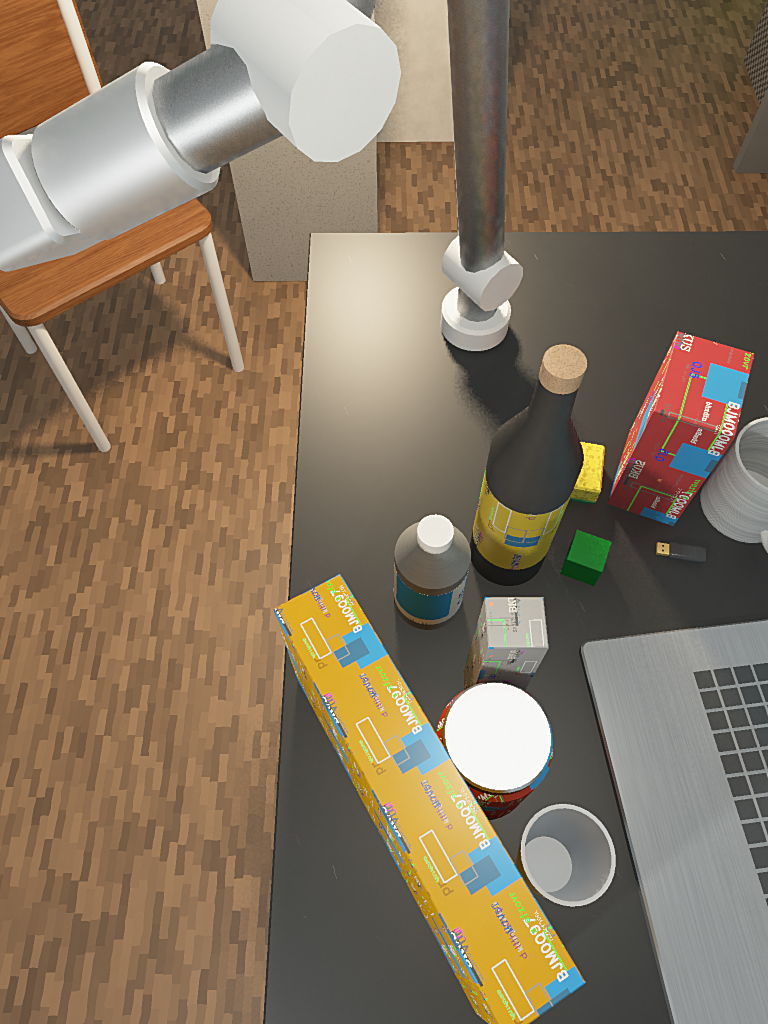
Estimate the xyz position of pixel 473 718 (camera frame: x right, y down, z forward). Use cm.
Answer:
(6.7, 15.5, 59.2)

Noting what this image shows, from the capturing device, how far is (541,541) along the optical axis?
70.5cm

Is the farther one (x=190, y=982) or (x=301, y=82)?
(x=190, y=982)

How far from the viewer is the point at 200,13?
4.926ft

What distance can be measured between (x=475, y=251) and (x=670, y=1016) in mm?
698

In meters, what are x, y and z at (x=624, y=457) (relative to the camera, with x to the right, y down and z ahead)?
(0.249, -0.057, 0.816)

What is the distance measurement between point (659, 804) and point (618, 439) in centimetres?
38.4

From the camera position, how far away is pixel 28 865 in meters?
1.432

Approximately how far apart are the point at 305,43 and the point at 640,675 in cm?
59.5

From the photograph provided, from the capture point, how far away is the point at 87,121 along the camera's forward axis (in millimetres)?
376

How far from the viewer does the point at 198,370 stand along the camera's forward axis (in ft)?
6.476

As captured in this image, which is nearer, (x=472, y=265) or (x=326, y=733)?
(x=326, y=733)

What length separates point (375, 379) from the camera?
0.909 m

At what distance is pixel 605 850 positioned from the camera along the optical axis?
0.591 metres

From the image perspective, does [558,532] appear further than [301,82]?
Yes

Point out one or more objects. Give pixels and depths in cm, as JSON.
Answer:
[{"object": "jar", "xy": [497, 744], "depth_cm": 58.3}]

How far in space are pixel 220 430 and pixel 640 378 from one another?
1197 mm

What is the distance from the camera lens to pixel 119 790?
4.902ft
